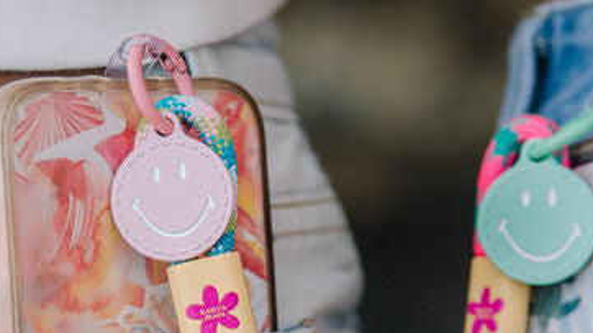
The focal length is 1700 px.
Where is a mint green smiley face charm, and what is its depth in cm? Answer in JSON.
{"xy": [539, 222], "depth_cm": 49.6}
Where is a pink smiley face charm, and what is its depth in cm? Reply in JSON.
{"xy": [171, 197], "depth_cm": 45.1}
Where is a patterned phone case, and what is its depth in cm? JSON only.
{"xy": [74, 223], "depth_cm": 44.6}
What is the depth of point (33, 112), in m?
0.442
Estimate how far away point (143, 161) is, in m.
0.451
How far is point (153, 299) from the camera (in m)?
0.457
